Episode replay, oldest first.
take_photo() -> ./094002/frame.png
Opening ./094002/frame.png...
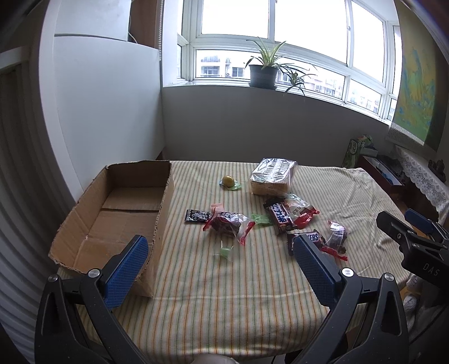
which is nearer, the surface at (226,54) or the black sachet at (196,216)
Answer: the black sachet at (196,216)
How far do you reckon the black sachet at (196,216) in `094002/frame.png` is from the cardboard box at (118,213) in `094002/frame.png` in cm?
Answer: approx. 16.0 cm
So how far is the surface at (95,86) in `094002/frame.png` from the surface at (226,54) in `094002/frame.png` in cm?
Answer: approx. 135.2 cm
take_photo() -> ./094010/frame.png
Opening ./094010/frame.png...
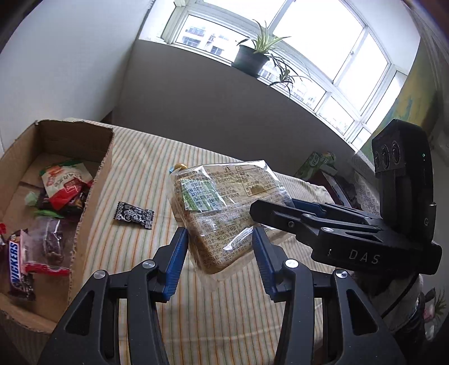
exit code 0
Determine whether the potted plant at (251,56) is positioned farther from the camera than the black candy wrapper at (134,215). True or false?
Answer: true
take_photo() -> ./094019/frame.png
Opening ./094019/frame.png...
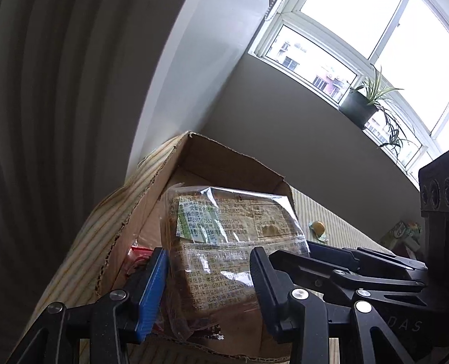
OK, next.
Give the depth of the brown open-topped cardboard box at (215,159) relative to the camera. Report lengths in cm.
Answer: approx. 32.1 cm
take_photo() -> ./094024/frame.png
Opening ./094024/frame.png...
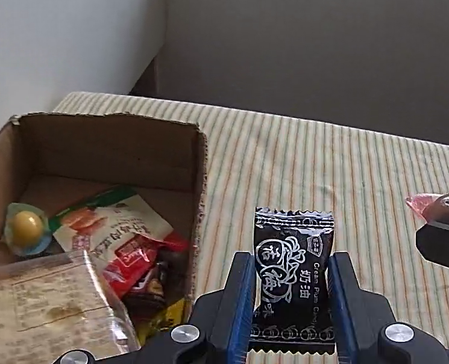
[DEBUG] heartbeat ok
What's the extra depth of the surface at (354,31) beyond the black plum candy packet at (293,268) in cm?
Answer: approx. 57.5 cm
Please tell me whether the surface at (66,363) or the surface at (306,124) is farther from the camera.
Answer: the surface at (306,124)
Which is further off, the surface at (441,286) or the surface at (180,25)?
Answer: the surface at (180,25)
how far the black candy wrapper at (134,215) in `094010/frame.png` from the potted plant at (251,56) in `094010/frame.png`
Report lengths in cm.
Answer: approx. 72.8 cm
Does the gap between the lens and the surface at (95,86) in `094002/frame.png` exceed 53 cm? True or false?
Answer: false
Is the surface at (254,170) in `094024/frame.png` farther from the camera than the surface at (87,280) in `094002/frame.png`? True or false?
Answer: true
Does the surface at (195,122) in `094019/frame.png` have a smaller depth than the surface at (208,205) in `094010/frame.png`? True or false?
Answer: false
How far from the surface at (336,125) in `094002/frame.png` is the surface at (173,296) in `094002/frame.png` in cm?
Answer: approx. 106.9 cm
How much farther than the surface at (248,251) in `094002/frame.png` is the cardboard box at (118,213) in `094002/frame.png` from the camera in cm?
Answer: approx. 4.5 cm
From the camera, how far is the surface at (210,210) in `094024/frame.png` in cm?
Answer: approx. 29.4 cm
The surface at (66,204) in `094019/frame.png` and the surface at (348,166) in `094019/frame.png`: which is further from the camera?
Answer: the surface at (348,166) in `094019/frame.png`
